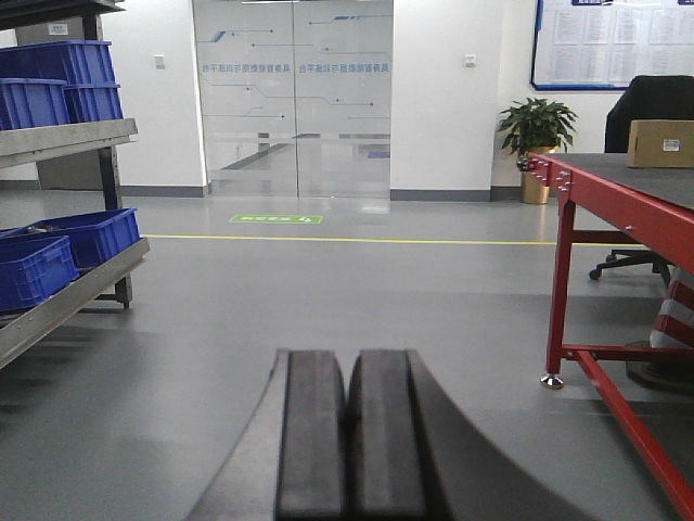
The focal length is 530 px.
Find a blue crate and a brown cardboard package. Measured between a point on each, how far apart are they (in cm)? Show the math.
Blue crate: at (37, 268), depth: about 173.2 cm
Brown cardboard package: at (662, 143), depth: about 169.4 cm
Difference across the image: about 202.7 cm
Depth difference = 173.2 - 169.4 = 3.8 cm
Distance = sqrt(difference across the image^2 + depth difference^2) = sqrt(202.7^2 + 3.8^2) = 202.7 cm
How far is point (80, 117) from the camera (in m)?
1.923
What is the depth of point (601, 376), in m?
1.676
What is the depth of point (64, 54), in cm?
189.7
